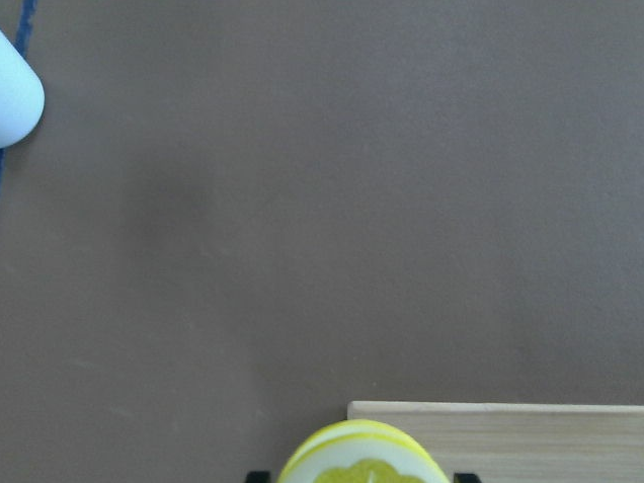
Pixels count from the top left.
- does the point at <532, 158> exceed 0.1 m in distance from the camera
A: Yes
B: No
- A
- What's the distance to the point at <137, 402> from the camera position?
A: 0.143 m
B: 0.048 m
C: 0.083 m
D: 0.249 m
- D
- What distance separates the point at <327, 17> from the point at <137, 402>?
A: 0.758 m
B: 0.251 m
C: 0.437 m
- B
